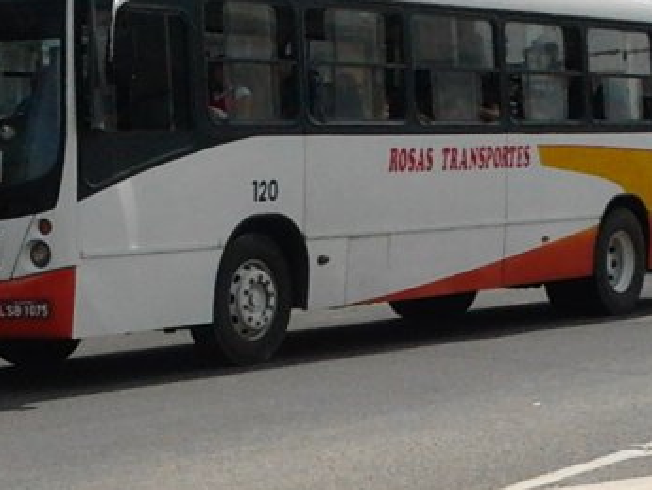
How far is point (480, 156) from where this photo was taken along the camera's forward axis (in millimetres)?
17610

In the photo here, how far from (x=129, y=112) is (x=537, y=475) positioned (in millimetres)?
4944

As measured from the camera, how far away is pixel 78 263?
531 inches

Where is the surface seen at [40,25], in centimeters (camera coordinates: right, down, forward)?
(-184, -141, 1361)

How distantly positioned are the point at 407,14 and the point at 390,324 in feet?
12.3

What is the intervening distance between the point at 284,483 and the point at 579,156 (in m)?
9.55

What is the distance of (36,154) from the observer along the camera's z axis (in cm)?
1349

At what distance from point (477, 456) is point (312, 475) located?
100 centimetres

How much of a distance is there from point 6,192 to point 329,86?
334cm

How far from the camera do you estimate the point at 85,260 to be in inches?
533

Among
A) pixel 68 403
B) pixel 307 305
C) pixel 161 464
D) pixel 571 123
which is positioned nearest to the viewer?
pixel 161 464

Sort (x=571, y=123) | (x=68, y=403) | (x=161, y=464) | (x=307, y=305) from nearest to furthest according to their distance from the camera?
(x=161, y=464) → (x=68, y=403) → (x=307, y=305) → (x=571, y=123)

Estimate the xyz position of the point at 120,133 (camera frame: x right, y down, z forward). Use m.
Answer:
(-1.35, -0.73, 13.88)

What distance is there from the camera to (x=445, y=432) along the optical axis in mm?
11598

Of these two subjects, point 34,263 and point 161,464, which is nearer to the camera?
point 161,464

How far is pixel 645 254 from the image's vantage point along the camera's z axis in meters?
20.0

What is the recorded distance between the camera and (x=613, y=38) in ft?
64.0

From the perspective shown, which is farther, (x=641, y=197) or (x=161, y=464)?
(x=641, y=197)

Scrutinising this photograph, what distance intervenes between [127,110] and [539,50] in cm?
560

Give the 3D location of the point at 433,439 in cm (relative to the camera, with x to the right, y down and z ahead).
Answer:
(57, 103, 1130)

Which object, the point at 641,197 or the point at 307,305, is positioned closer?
the point at 307,305

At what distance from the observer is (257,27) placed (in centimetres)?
1529

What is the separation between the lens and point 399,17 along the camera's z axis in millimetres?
16664
